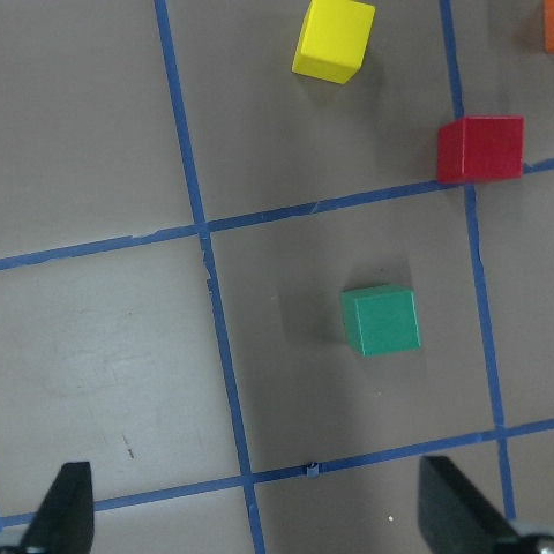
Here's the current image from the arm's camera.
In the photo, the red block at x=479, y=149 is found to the right of the gripper.
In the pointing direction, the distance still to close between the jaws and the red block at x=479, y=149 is 28.7 centimeters.
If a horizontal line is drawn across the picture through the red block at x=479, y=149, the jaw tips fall below it.
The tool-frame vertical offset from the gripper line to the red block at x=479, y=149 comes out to 13.0 centimeters up.
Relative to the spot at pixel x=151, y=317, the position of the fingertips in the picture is lower.
